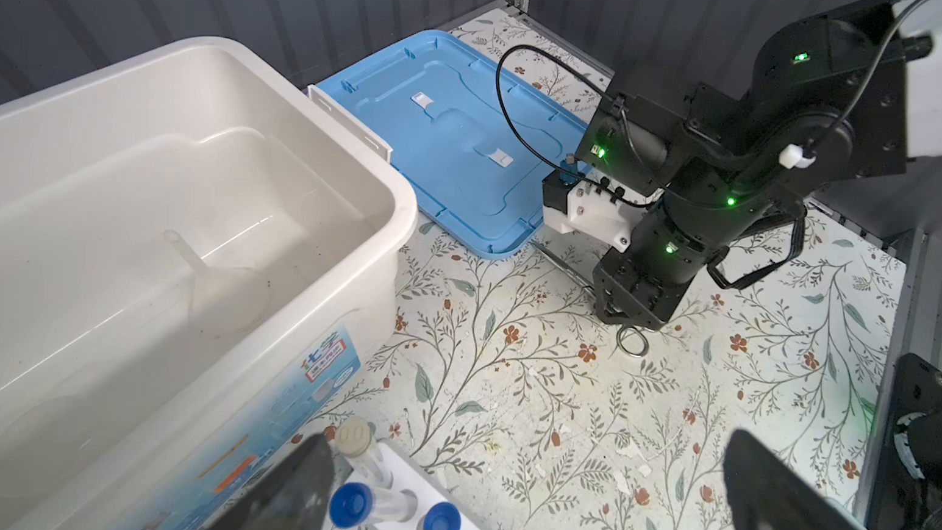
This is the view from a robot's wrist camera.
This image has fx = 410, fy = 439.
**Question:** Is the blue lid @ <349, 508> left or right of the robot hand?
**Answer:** Left!

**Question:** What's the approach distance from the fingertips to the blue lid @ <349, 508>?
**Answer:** I'd say 4.2 cm.

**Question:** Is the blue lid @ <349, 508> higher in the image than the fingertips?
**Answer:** No.

